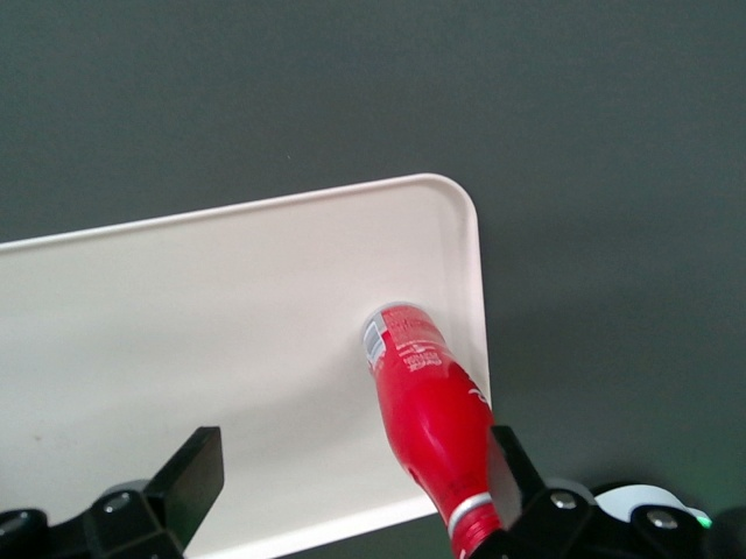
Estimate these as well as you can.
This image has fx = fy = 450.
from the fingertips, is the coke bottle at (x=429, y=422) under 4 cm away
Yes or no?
no

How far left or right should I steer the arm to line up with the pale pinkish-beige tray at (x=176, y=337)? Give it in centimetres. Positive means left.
12.3

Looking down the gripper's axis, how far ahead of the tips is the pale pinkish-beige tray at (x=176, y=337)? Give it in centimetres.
13.9

